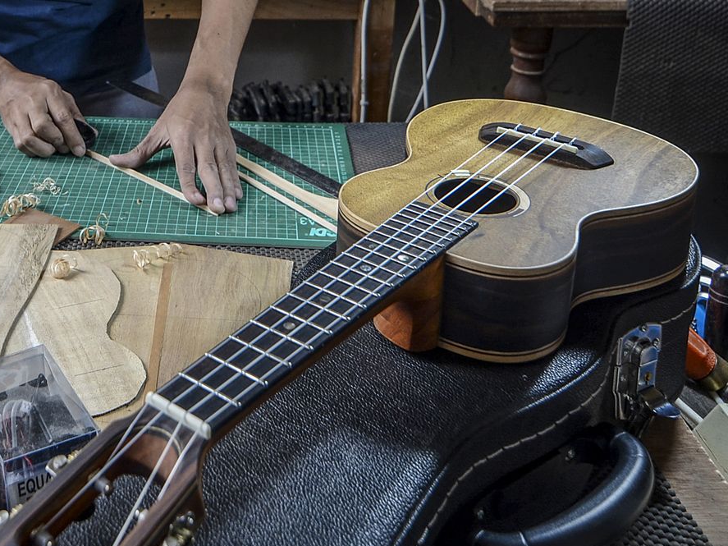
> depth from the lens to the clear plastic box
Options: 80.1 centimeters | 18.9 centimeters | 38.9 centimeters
80.1 centimeters
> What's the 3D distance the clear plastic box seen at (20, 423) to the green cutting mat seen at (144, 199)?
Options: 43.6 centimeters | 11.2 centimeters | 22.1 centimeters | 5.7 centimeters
43.6 centimeters
